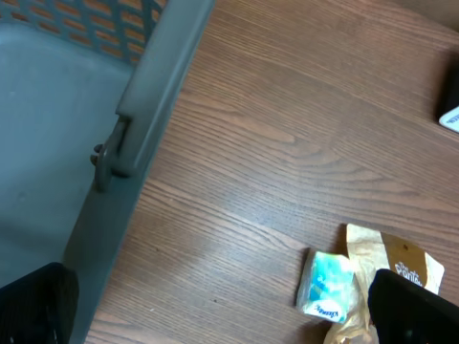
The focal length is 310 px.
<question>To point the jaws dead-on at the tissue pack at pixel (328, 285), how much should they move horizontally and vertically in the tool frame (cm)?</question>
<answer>Just 12.3 cm to the right and 19.7 cm down.</answer>
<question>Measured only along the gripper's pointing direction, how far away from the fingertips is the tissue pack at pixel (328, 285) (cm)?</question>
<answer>Roughly 18.9 cm.</answer>
